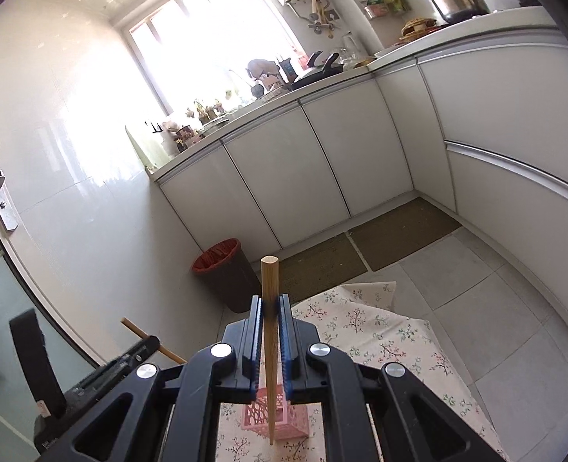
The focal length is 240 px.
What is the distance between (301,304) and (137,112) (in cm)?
141.7

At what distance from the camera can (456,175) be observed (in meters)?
0.736

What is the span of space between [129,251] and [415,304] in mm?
1046

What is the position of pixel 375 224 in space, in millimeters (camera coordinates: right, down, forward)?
(494, -39, 1240)

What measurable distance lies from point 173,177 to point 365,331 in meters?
1.090

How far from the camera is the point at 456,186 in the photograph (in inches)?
30.22

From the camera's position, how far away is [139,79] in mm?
1283

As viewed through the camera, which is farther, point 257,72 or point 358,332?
point 257,72

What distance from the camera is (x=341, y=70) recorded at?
106.8 centimetres

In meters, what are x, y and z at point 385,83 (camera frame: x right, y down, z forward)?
(0.473, -0.680, 0.888)

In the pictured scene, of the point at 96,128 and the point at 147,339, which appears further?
the point at 96,128

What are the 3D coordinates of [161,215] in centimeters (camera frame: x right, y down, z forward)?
(-58.4, -8.1, 105.7)

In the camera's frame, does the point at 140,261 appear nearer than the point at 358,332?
No

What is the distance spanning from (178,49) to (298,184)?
1469mm

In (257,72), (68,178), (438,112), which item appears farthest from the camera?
(257,72)

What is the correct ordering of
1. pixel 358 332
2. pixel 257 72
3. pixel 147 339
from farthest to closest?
pixel 257 72
pixel 358 332
pixel 147 339

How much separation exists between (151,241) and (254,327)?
98.3cm

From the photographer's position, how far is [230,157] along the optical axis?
3.572 feet

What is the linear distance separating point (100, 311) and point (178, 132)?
4.492 feet

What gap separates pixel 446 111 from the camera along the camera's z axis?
606 millimetres

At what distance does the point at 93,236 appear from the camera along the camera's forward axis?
610 millimetres

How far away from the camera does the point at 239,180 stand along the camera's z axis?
1138mm

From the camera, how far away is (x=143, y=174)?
1026mm
